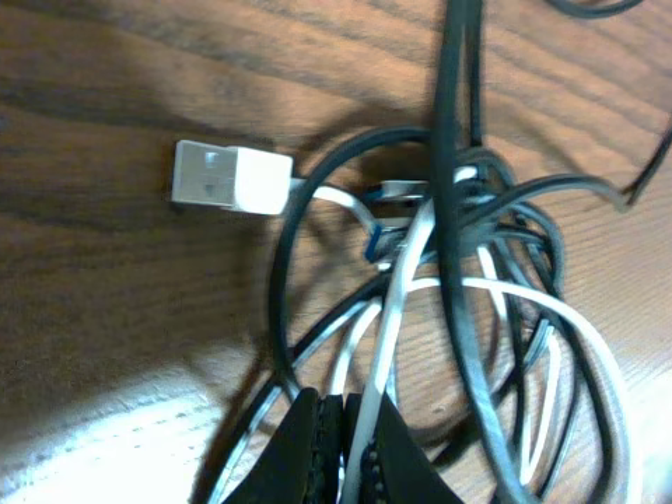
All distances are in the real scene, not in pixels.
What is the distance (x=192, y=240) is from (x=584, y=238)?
197 millimetres

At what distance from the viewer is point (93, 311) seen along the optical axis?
3.44 inches

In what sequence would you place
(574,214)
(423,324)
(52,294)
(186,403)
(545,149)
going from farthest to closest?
(574,214)
(545,149)
(423,324)
(186,403)
(52,294)

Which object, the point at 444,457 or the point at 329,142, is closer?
the point at 329,142

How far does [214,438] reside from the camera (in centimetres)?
10.9

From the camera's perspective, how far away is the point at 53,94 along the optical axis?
0.08 meters

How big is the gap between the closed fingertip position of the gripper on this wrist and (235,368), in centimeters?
2.9

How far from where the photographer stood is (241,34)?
0.318 feet

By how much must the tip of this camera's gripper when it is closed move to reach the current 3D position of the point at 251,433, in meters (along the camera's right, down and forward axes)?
(-0.022, 0.011, 0.018)

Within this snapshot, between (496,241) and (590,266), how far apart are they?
109mm

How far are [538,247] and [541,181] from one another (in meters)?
0.03

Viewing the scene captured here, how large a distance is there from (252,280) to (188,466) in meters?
0.05

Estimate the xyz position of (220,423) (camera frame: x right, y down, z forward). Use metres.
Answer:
(-0.028, 0.041, 0.109)

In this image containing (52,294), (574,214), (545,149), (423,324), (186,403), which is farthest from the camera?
(574,214)

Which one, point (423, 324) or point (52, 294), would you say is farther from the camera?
point (423, 324)

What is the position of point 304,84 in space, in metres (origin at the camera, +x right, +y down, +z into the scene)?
(-0.007, -0.040, 0.108)

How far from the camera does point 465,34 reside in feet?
0.47

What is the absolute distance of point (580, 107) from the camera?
0.20 metres

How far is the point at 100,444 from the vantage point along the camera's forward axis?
0.09 metres

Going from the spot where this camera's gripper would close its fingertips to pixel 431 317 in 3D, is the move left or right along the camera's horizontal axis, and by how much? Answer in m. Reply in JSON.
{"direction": "right", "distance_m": 0.032}

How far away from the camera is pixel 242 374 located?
0.363 feet

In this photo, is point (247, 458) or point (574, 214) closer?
point (247, 458)

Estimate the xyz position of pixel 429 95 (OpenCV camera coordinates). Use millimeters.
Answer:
(28, -47, 136)

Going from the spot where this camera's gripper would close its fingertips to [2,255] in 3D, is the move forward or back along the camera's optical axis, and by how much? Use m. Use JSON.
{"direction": "back", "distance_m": 0.018}

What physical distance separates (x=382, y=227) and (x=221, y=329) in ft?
0.17

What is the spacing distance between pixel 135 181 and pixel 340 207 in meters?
0.05

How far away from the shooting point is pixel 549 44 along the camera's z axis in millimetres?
173
